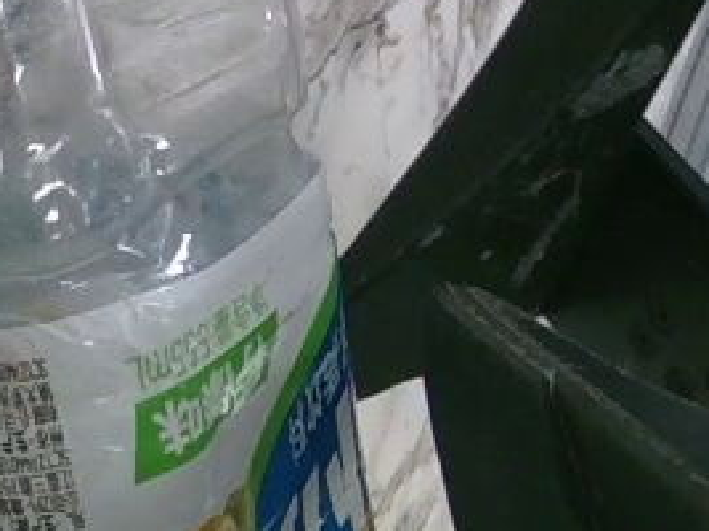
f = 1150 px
(1) Give me the range from the camera to the surface at (492, 527). I need it in inches. Format: JSON
Solution: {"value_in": 5.2}
(2) what is distance between the surface at (466, 219) and the surface at (489, 351)
I need it in inches. Format: JSON
Solution: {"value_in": 2.3}
(3) Am I right that the surface at (489, 351) is closer to the camera than the surface at (415, 282), or not? Format: JSON
Solution: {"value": true}
(4) what is distance between the surface at (415, 282) and the surface at (160, 253)
I need it in inches. Format: JSON
Solution: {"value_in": 3.1}
(5) How far back from the lens is the surface at (418, 426)? I need it in inches. Format: JSON
Solution: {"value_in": 13.3}
